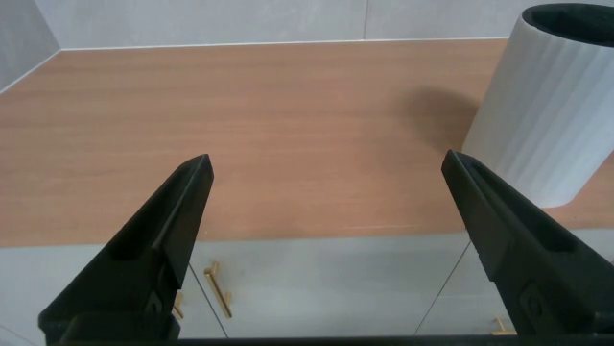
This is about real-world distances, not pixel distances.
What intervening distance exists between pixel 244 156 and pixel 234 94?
0.182 metres

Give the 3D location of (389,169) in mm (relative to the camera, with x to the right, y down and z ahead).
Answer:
(115, -9, 432)

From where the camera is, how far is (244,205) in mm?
394

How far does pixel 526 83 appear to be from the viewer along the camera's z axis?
313 mm

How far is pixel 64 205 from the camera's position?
40.5cm

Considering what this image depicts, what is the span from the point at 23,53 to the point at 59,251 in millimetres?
572

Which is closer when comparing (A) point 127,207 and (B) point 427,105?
(A) point 127,207

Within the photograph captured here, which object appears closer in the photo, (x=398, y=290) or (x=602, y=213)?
(x=602, y=213)

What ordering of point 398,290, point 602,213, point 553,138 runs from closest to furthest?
point 553,138 < point 602,213 < point 398,290

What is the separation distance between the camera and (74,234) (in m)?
0.371

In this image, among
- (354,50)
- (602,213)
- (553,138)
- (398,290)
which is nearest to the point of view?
(553,138)

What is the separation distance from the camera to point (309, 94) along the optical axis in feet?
1.902

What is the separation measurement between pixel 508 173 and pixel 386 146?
0.162 metres

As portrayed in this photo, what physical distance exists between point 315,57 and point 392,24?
225mm

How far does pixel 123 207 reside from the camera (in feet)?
1.308

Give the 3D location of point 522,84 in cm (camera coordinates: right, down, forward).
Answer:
(22.2, -9.4, 31.8)

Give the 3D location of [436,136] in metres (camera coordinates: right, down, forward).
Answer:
(0.202, -0.060, 0.480)

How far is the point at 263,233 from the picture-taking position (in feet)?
1.189

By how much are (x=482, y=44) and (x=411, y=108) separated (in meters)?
0.363

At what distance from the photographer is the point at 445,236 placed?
0.358 meters

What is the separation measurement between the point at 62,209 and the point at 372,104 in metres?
0.487

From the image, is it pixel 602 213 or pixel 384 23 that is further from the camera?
pixel 384 23

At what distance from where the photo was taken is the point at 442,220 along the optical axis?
367 mm
